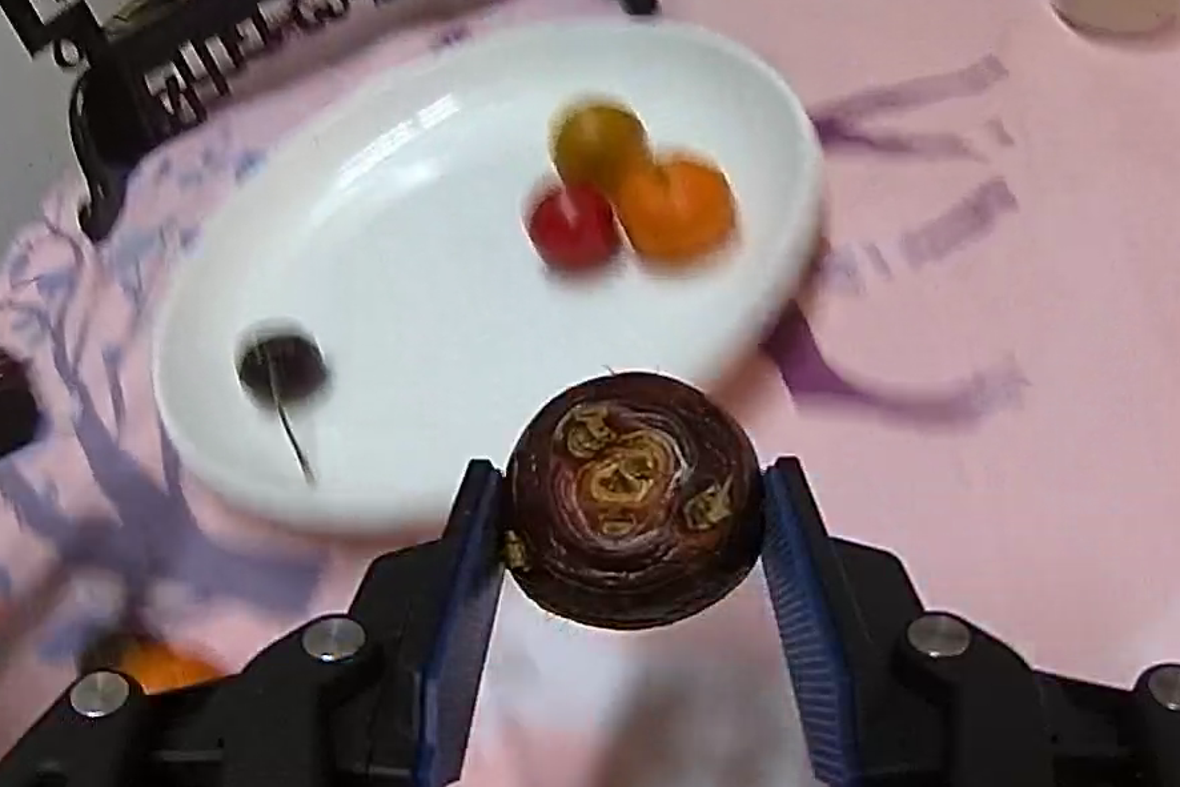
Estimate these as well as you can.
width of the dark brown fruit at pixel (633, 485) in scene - 0.036 metres
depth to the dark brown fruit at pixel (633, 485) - 0.112 metres
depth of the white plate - 0.338 metres
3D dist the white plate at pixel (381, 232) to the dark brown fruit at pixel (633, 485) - 0.256 metres
